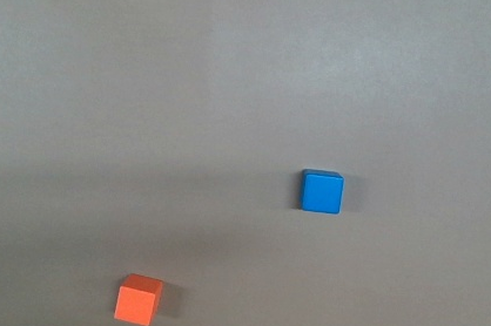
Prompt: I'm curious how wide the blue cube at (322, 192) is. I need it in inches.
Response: 2.2 in.

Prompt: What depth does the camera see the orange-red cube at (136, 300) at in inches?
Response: 24.5 in.

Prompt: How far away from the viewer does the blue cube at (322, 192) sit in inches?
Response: 23.3 in.

